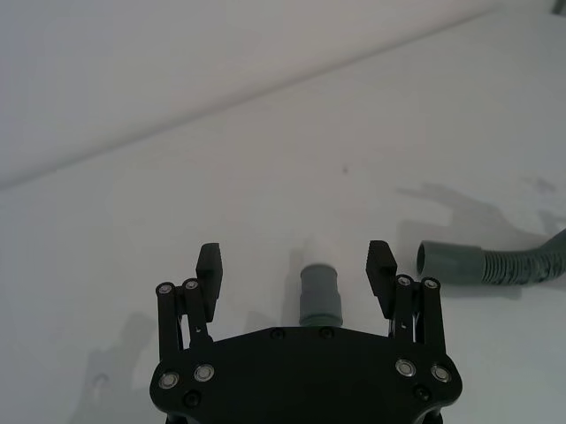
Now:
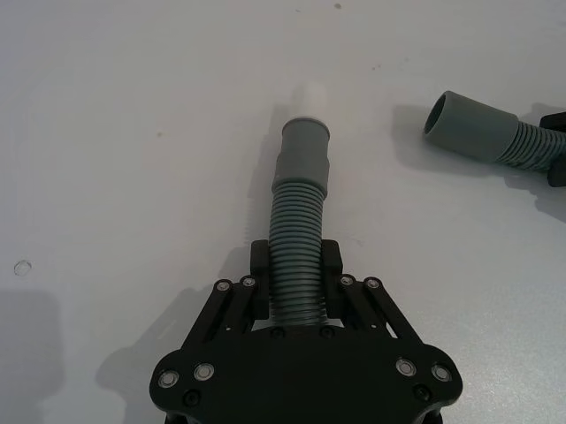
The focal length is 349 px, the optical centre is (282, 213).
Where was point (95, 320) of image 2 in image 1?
out of view
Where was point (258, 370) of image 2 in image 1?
on the gripper
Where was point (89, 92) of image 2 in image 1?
[159, 247]
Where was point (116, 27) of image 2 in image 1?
[181, 199]
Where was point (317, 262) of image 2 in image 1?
hidden
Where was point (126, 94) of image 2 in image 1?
[185, 247]
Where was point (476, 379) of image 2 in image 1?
out of view
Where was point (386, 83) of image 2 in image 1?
[383, 232]
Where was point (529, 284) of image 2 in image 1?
[523, 409]
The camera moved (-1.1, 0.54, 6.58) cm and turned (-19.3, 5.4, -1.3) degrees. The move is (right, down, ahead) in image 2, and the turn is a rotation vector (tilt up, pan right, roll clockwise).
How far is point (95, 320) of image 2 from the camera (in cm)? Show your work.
In image 1: out of view, so can't triangulate
Depth by eye ≈ 17.7 cm
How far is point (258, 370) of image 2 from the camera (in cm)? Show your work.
In image 1: it moves with the camera, so can't triangulate
Depth by eye ≈ 9.7 cm
